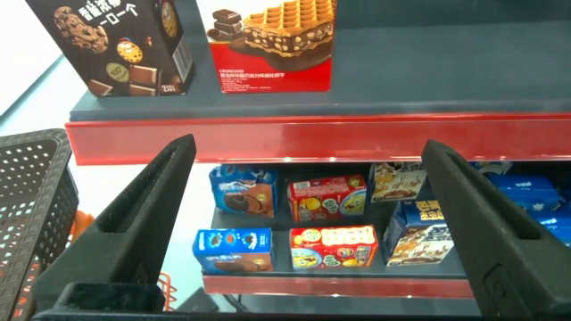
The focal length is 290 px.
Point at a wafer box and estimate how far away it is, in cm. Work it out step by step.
Pixel: (270, 36)
Opposite edges: (210, 46), (332, 46)
Apparent size = 332 - 210 = 122 px
Real size ≈ 9.4 cm
Depth = focal length · real size / apparent size = 290 · 9.4 / 122 = 22.3 cm
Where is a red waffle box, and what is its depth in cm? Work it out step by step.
Pixel: (330, 197)
Opposite edges: (289, 202), (365, 194)
Apparent size = √((365 - 289)² + (202 - 194)²) = 76 px
Real size ≈ 14.8 cm
Depth = focal length · real size / apparent size = 290 · 14.8 / 76 = 56.5 cm
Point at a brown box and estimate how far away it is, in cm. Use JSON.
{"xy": [119, 38], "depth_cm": 22.2}
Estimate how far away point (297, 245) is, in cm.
49.7
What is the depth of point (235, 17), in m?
0.208
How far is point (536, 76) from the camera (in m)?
0.252
